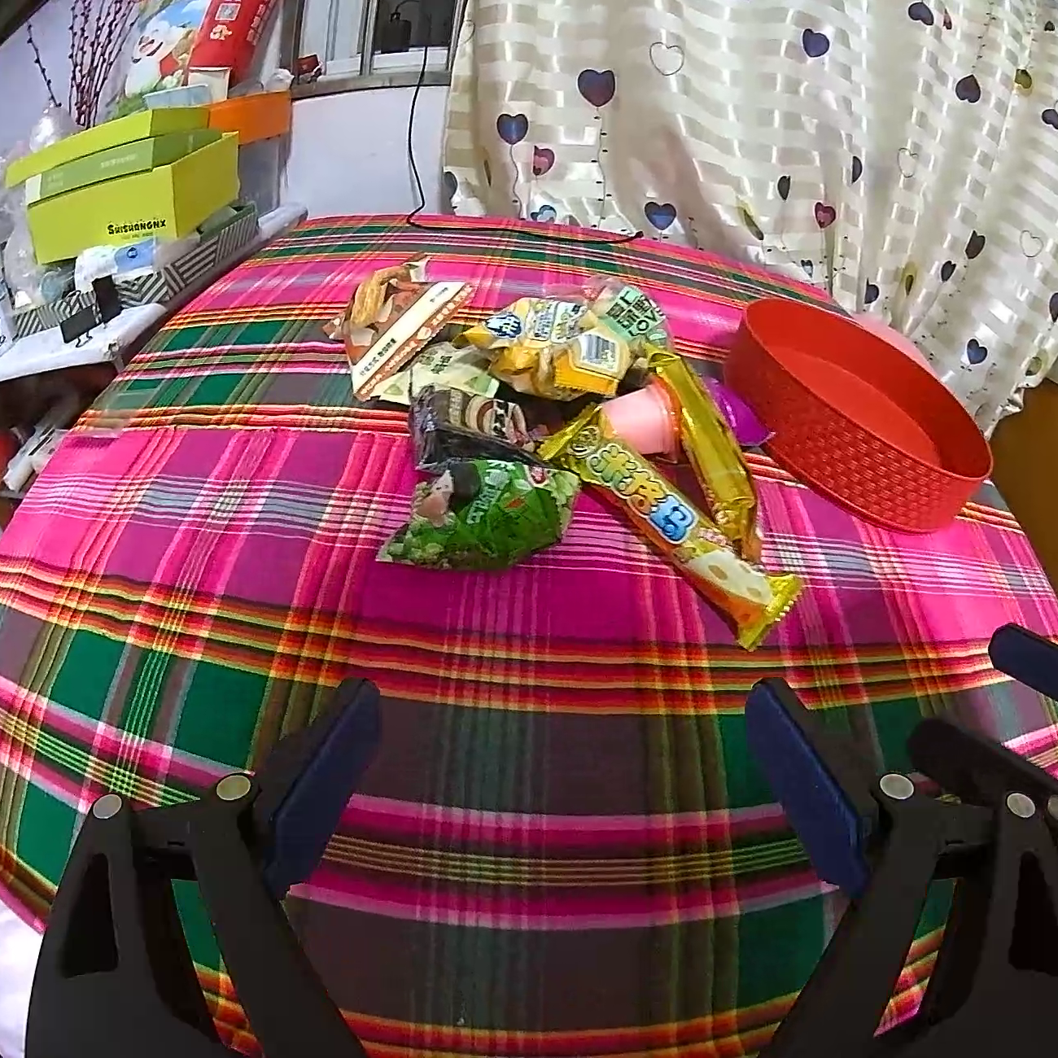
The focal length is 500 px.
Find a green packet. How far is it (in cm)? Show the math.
Location: (487, 512)
Edges: (476, 569), (482, 460)
Size in the image = √((482 - 476)² + (569 - 460)²) = 109 px
True size ≈ 4.3 cm
Depth = focal length · true size / size in the image = 500 · 4.3 / 109 = 19.7 cm
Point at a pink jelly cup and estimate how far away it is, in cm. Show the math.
Location: (641, 417)
Edges: (631, 393), (659, 452)
Size in the image = √((659 - 631)² + (452 - 393)²) = 65 px
True size ≈ 3.3 cm
Depth = focal length · true size / size in the image = 500 · 3.3 / 65 = 25.4 cm
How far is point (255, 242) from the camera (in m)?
0.500
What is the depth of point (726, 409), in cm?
25.6
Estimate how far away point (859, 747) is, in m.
0.171
